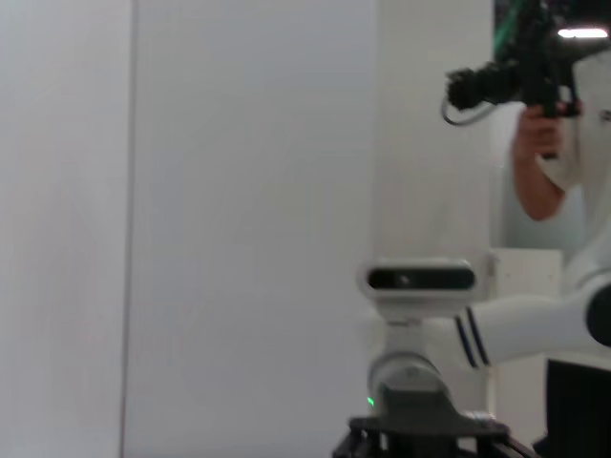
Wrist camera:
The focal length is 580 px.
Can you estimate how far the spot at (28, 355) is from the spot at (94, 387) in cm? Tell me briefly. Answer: Roughly 9.9 cm.
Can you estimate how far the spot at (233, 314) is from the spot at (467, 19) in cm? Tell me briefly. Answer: Roughly 131.8 cm.
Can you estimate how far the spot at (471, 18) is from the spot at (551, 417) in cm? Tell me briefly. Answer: Roughly 124.3 cm.
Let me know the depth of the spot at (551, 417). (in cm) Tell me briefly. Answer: About 97.8 cm.
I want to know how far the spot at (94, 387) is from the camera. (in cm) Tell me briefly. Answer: 81.7 cm from the camera.
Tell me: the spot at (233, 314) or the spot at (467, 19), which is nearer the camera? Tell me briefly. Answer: Closer: the spot at (233, 314)
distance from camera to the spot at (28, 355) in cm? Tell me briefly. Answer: Depth: 79.1 cm.
